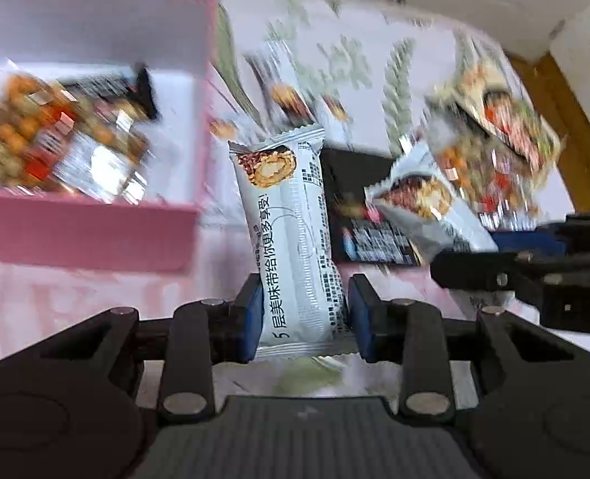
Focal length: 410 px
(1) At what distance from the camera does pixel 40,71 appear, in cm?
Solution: 32.3
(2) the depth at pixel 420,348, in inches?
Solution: 3.3
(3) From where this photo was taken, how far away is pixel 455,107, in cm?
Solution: 44.1
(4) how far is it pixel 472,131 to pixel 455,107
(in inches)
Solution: 1.3
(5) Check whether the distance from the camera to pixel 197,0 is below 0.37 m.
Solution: yes
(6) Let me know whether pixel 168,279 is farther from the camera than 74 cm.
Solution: no
